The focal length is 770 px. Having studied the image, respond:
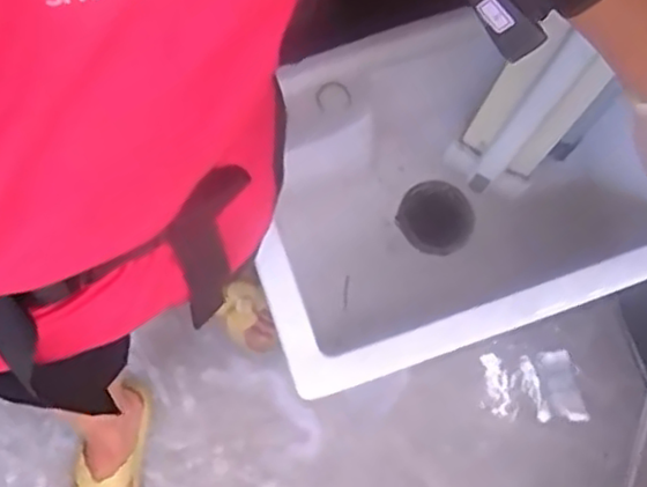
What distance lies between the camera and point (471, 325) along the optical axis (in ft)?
2.887

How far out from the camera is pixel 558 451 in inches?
46.85

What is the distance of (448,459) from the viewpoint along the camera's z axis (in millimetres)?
1181

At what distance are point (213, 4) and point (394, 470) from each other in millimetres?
1033

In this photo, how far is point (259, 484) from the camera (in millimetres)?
1195

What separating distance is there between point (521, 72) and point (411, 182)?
23.2 centimetres

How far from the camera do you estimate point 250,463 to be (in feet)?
3.928

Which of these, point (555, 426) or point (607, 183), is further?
point (555, 426)

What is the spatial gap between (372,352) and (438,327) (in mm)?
82

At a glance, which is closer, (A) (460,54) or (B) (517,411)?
(A) (460,54)

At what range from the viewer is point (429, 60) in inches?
40.74

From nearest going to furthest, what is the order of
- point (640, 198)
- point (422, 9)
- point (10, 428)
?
1. point (422, 9)
2. point (640, 198)
3. point (10, 428)

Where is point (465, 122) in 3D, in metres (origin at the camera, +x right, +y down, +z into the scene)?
(0.193, -0.165, 1.039)

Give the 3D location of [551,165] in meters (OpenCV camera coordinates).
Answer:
(0.321, -0.109, 1.075)

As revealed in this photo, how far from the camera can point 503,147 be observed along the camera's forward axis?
1007 mm

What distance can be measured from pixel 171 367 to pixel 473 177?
556mm

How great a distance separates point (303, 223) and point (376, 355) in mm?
263

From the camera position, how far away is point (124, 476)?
3.736 ft

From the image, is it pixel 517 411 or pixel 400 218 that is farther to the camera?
pixel 517 411

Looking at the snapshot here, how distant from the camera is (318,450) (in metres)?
1.205

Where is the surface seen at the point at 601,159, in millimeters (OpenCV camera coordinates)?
(369, -112, 1013)

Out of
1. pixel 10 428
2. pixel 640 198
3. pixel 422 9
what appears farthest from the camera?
pixel 10 428

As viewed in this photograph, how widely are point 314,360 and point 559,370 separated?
55.7cm
